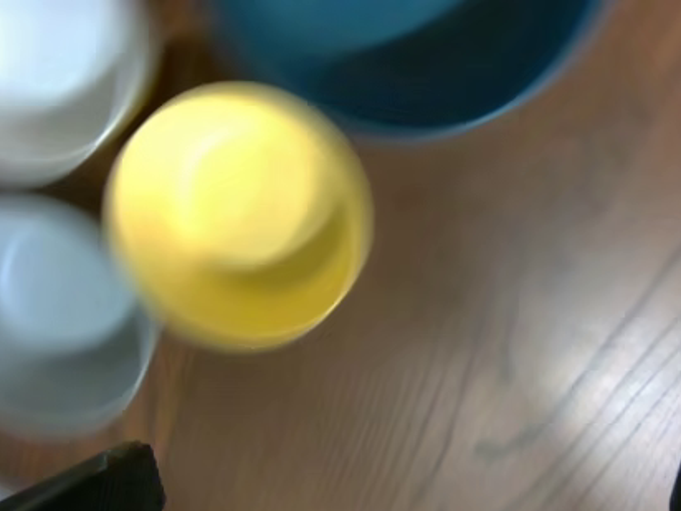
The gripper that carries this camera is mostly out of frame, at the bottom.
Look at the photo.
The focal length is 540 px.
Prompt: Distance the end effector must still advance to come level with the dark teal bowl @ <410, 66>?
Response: 22.1 centimetres

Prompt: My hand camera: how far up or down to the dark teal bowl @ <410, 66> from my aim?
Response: Up by 6.4 centimetres

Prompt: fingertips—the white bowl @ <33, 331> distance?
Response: 31.2 centimetres

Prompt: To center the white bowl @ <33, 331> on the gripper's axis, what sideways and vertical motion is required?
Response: Left by 22.3 centimetres, down by 7.9 centimetres

